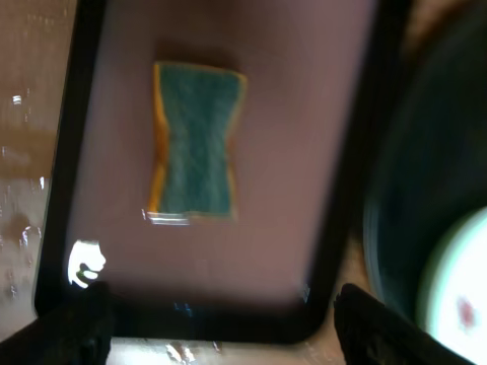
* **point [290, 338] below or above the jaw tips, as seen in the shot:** below
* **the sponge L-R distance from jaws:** left 1.6 centimetres
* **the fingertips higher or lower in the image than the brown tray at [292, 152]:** lower
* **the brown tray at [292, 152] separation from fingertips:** 16.0 centimetres
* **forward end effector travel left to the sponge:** 11.4 centimetres
